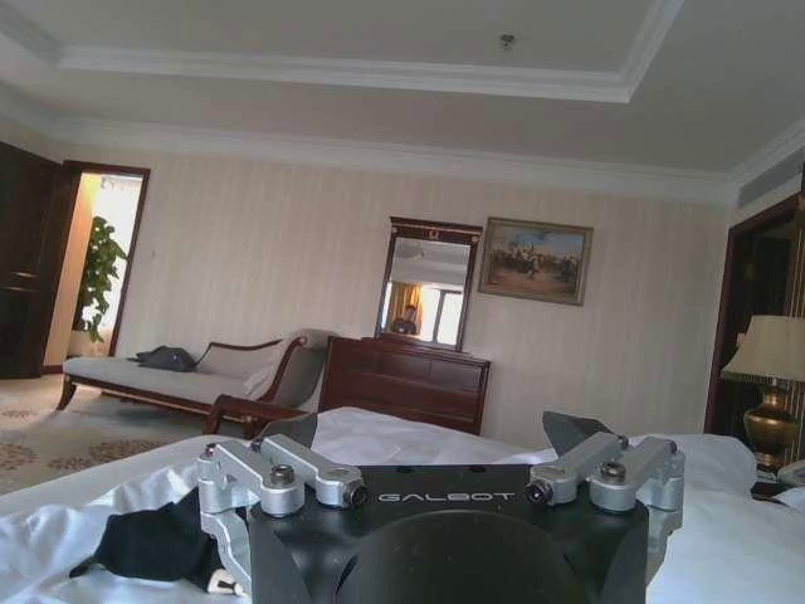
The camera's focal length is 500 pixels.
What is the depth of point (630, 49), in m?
2.473
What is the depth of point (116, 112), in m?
4.073
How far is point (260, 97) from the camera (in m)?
3.387
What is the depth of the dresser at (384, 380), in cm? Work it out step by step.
Real span: about 109.8 cm
Edge pixels: (324, 371), (485, 395)
Span in the image = sqrt((485 - 324)^2 + (395 - 371)^2) = 163 px
Depth = focal length * real span / span in the image = 500 * 109.8 / 163 = 336.8 cm
